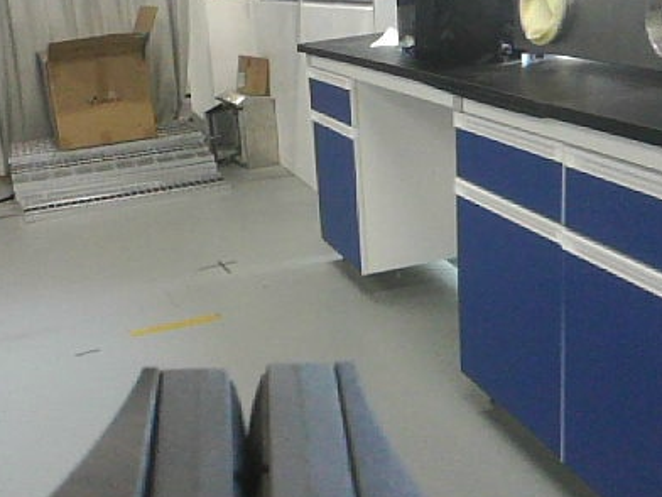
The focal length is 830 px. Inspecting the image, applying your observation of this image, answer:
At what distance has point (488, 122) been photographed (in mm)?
1646

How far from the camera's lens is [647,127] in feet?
3.95

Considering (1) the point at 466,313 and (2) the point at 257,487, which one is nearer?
(2) the point at 257,487

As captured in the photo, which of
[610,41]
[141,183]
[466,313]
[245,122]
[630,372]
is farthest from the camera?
[245,122]

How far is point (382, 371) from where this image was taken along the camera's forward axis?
2151 millimetres

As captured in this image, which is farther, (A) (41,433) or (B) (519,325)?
(A) (41,433)

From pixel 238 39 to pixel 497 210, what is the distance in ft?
10.65

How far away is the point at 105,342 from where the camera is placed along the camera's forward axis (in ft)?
7.89

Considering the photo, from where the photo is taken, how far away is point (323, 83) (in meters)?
2.60

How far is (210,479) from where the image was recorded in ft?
0.30

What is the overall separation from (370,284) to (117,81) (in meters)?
2.00

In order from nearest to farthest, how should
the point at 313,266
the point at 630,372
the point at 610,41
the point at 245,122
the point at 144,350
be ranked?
the point at 630,372 → the point at 610,41 → the point at 144,350 → the point at 313,266 → the point at 245,122

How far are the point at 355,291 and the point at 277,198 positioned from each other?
1192 mm

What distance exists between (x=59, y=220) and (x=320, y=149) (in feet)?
4.87

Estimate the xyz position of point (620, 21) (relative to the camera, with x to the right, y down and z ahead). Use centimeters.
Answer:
(50.1, -39.8, 150.6)

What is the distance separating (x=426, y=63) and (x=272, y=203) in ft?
5.97

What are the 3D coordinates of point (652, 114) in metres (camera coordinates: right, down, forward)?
(0.467, -0.198, 1.275)

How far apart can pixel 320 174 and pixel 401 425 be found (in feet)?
3.63

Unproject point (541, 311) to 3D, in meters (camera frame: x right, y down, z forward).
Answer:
(0.384, 0.115, 1.596)

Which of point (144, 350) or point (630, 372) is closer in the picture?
point (630, 372)

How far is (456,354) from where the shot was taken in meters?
2.22

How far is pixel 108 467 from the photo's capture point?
0.302 ft

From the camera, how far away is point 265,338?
2364 mm
